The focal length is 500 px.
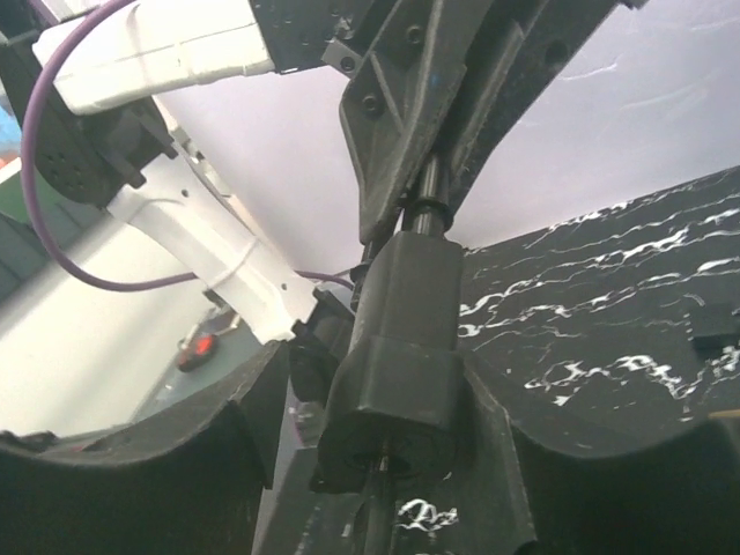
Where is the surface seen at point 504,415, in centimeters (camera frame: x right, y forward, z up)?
(2.3, 8.3, -2.3)

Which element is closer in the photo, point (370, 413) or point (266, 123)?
point (370, 413)

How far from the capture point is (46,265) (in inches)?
84.29

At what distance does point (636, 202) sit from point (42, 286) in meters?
2.276

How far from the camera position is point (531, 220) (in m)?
0.683

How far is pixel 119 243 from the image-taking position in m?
2.325

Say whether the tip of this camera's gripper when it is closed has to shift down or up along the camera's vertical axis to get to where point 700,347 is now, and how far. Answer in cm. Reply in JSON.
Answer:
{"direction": "down", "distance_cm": 3.5}

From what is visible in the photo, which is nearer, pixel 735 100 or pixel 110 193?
pixel 110 193

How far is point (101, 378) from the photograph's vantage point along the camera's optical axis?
2.153m

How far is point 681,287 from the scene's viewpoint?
45.4 centimetres

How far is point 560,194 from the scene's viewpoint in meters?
0.680

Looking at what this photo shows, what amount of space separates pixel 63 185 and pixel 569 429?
42.7 cm

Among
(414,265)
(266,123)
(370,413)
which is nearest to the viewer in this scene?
(370,413)

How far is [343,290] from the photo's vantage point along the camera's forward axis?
81.6cm

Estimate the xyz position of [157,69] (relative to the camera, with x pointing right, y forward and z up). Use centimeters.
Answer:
(-13.6, 32.0, 13.3)

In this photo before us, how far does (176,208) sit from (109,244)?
2132mm

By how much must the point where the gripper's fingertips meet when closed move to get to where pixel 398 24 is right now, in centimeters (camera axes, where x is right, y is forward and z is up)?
(1.2, 2.6, 10.9)

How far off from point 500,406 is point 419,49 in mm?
135

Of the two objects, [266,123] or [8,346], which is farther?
[8,346]

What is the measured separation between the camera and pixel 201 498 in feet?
0.210

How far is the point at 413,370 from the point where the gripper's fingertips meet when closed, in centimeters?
5.4

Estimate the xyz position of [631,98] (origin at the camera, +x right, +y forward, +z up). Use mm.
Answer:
(303, 578, 207)

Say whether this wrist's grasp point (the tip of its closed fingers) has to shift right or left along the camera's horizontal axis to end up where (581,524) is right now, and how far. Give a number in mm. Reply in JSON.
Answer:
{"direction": "right", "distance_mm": 25}

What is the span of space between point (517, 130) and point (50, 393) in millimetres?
2099

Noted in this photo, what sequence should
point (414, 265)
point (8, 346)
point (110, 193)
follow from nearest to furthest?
point (414, 265) → point (110, 193) → point (8, 346)

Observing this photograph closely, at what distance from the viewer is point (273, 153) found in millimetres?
755
